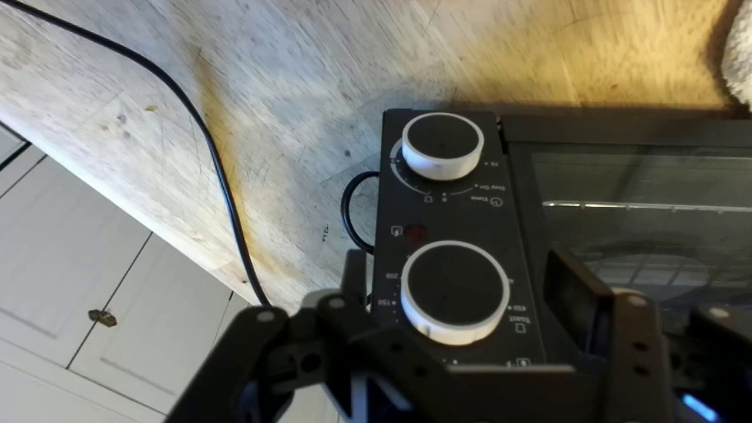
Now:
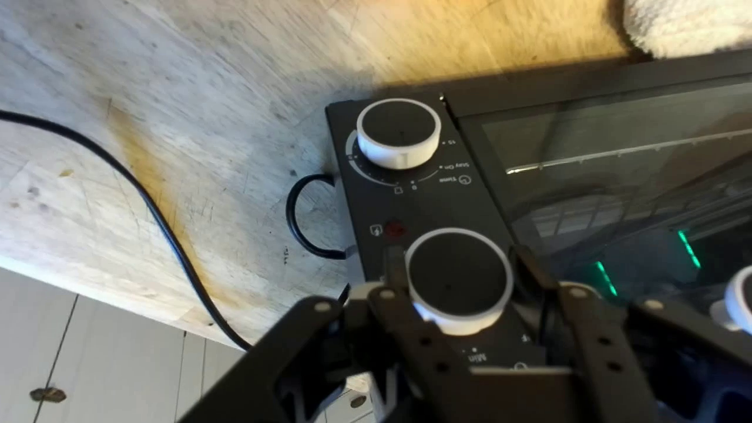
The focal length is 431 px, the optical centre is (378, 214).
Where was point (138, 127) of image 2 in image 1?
[219, 80]
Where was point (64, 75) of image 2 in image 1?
[167, 20]
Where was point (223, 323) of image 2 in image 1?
[256, 284]
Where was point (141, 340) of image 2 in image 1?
[191, 292]
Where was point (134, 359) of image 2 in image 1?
[181, 307]
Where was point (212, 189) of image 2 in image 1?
[271, 152]
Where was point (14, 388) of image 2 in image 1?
[78, 303]
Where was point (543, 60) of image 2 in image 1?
[623, 91]
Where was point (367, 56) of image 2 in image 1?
[440, 52]
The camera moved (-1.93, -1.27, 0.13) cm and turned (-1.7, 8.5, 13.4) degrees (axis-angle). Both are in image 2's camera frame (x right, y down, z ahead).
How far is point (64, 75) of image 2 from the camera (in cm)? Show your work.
In image 1: (167, 20)
Lens distortion: small
With the camera's turn undone = (167, 20) rotated by (1.7, -8.5, -13.4) degrees = (31, 53)
Parallax in x = 31 - 64 = -33 px
Pixels from centre = 31 - 378 = -347 px
Depth = (focal length × move right - pixels from centre × move ahead) / parallax = (431 × (-1.93) - (-347) × 0.13) / (-33) = (-831.83 - (-45.11)) / (-33) = -786.72 / (-33) = 23.8 cm
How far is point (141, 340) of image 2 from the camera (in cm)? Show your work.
In image 1: (191, 292)
Lens distortion: small
With the camera's turn undone = (191, 292) rotated by (1.7, -8.5, -13.4) degrees = (136, 336)
Parallax in x = 136 - 141 = -5 px, too small to triangulate
Depth by eye ≈ 139.0 cm
